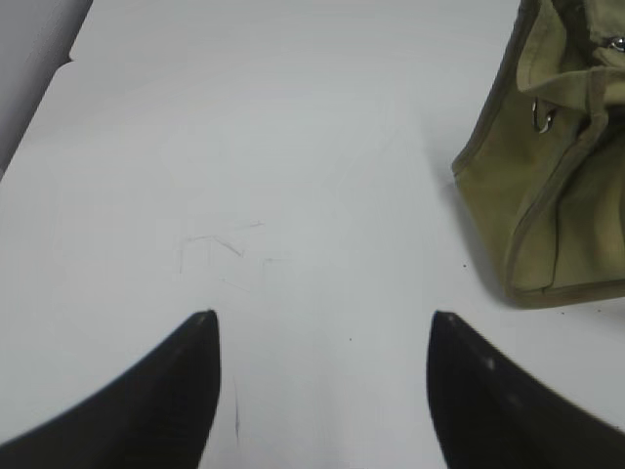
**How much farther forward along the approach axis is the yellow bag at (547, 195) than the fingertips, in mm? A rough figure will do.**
About 161 mm.

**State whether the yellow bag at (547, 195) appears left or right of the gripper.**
Pretty sure it's right.

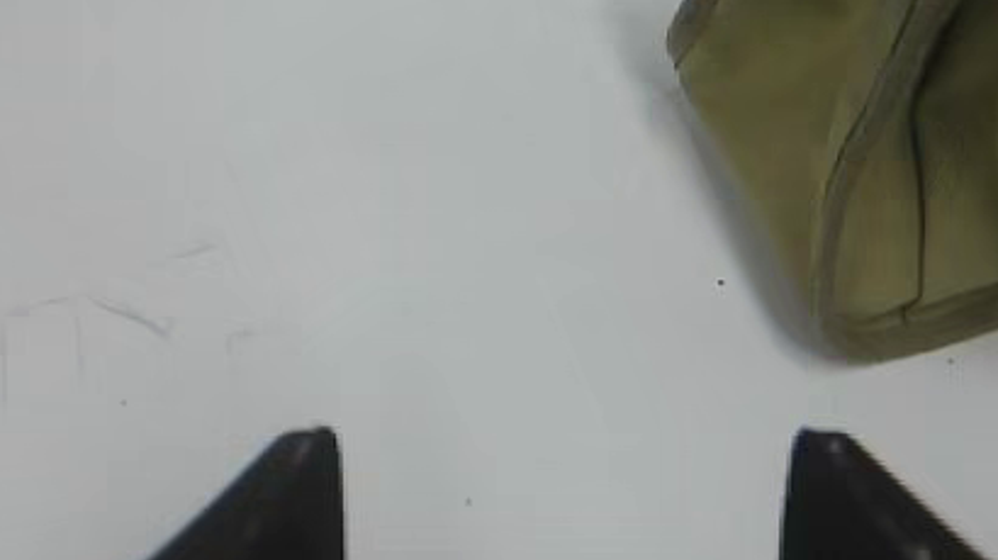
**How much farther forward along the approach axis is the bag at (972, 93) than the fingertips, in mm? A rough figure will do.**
About 186 mm.

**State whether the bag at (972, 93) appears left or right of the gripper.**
Pretty sure it's right.

